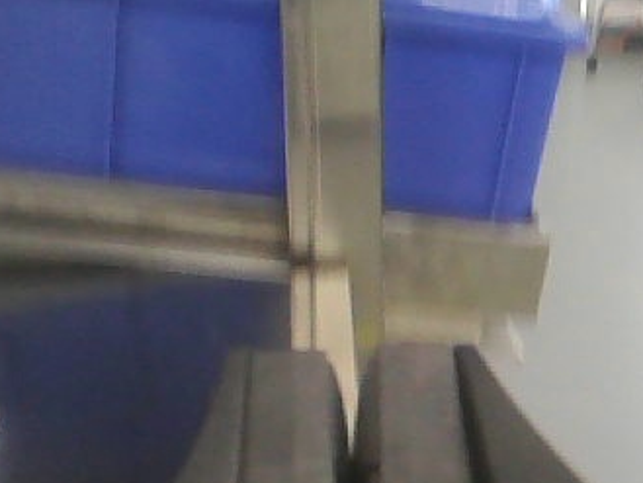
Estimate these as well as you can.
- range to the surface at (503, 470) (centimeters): 9
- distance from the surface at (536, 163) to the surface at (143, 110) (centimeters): 29
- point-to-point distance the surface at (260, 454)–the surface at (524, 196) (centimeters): 65
